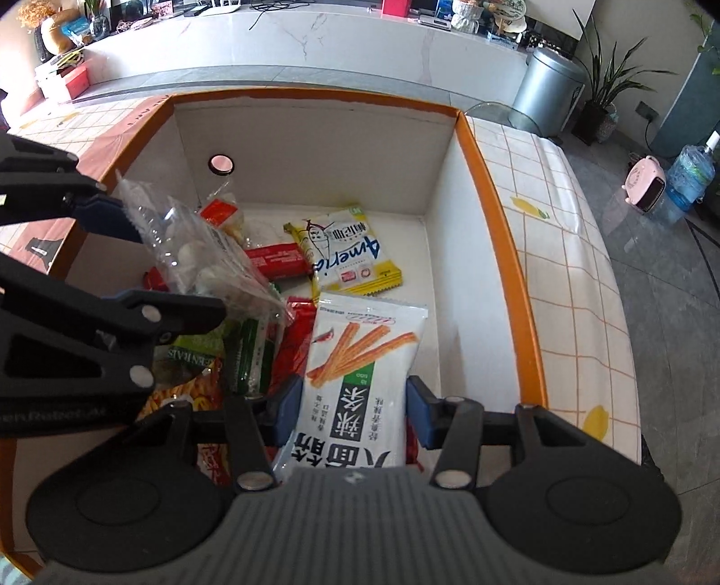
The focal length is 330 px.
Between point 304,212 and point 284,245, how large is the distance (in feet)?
0.191

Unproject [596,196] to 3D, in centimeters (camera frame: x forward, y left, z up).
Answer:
(106.0, -98.0, 43.3)

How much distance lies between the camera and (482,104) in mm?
1241

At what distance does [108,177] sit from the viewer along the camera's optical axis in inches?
5.60

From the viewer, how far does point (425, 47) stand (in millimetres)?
1142

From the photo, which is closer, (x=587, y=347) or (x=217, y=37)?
(x=587, y=347)

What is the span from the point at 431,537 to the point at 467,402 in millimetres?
55

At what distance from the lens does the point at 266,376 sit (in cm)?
17.7

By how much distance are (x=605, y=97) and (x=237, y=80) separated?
5.824ft

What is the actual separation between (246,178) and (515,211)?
26.2 cm

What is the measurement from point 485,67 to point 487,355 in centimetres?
156.1

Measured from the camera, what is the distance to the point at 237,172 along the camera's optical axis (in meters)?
0.243

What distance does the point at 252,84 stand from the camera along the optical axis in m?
1.194

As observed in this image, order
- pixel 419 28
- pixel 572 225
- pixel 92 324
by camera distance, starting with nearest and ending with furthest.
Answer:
pixel 92 324 → pixel 572 225 → pixel 419 28

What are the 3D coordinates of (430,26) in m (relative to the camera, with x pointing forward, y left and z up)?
(1.063, -0.325, 1.198)

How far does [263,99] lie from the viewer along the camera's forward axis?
191mm

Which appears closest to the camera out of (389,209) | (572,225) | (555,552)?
(555,552)

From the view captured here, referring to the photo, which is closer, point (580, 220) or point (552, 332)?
point (552, 332)

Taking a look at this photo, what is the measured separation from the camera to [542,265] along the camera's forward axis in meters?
0.281

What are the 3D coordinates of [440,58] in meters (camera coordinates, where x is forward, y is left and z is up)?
(1.169, -0.378, 1.086)

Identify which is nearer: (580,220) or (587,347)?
(587,347)

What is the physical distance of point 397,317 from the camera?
154mm

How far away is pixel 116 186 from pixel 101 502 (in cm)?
17.9
